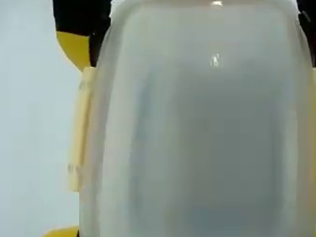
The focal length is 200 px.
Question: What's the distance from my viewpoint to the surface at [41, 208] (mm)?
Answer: 184 mm.

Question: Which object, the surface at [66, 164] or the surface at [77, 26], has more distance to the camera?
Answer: The surface at [66, 164].

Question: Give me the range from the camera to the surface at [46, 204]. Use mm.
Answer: 183 mm.

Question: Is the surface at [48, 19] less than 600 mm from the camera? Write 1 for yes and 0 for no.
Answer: 1

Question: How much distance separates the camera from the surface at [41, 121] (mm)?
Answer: 208 mm.

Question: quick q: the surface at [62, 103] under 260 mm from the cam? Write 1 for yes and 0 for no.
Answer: 1

